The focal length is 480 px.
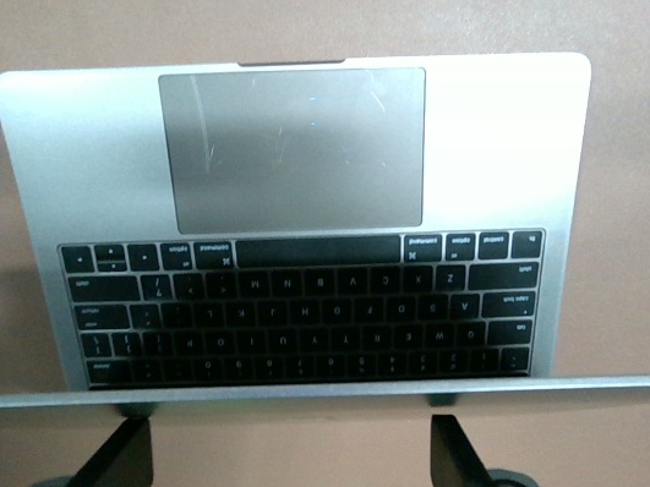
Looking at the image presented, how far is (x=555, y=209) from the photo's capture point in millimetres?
262

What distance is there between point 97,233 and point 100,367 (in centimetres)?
8.7

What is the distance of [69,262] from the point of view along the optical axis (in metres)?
0.268

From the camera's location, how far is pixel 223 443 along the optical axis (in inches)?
12.37

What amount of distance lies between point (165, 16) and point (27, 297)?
0.183 m

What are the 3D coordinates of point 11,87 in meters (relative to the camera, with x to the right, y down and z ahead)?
(-0.161, -0.080, 0.241)

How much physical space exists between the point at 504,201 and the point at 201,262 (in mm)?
173

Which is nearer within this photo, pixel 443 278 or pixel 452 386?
pixel 452 386

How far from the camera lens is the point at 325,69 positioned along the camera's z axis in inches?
9.47

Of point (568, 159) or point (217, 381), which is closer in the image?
point (568, 159)

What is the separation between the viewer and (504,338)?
28.5 centimetres

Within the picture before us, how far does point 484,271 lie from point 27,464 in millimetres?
327

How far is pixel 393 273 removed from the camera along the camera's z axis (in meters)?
0.272

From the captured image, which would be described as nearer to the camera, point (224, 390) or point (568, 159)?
point (224, 390)

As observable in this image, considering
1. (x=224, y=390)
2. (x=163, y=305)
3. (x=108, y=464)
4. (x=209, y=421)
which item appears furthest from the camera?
(x=209, y=421)

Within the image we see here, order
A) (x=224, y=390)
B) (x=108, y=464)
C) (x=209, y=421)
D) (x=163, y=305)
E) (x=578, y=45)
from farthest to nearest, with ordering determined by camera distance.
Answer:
(x=209, y=421)
(x=163, y=305)
(x=578, y=45)
(x=224, y=390)
(x=108, y=464)

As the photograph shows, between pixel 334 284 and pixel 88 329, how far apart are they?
0.492 feet

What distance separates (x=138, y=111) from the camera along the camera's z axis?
0.245 metres

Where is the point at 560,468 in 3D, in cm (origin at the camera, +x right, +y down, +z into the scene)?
(16.1, 15.4, 32.2)

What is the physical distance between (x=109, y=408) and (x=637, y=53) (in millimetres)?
288

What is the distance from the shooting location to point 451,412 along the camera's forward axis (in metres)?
0.309

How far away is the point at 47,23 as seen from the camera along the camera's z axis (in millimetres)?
236

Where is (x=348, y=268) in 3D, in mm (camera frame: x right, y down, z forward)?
(13, 14, 271)
